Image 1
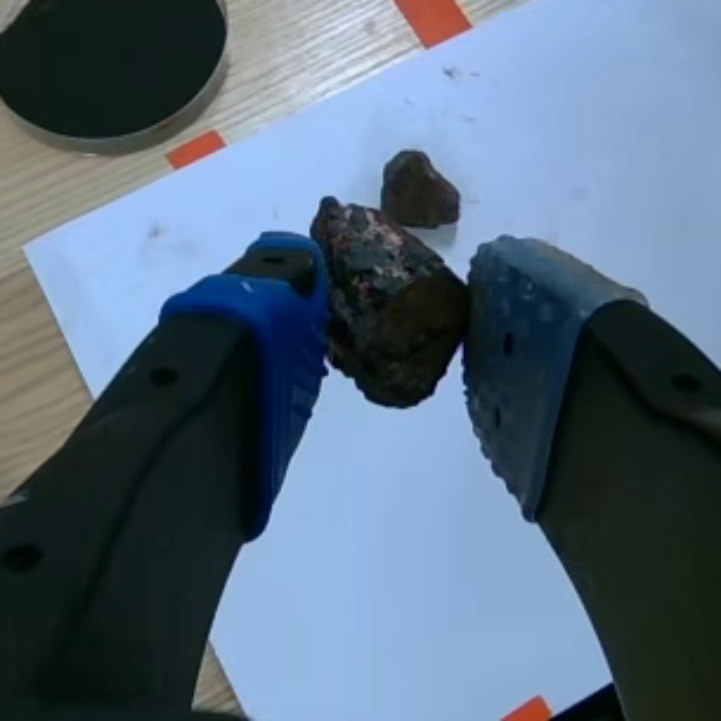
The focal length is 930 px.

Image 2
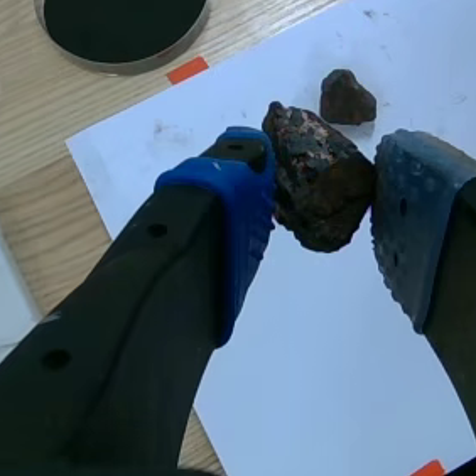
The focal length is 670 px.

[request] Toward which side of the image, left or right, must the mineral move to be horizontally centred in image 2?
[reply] left
